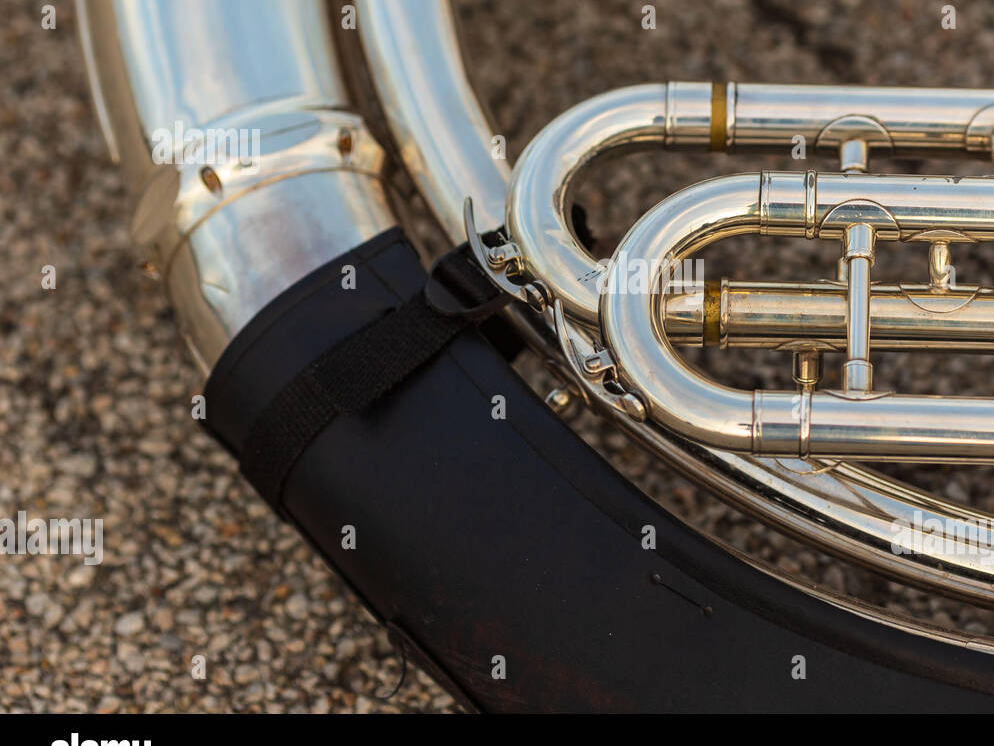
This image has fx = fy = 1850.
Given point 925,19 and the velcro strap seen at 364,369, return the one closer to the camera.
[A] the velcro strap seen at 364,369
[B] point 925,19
[A]

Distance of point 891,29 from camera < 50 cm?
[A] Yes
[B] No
[B]

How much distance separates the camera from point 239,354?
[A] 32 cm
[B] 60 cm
[B]

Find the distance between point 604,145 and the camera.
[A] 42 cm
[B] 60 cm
[B]

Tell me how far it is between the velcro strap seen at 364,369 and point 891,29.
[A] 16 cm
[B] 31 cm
[B]

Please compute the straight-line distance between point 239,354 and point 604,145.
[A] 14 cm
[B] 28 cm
[A]

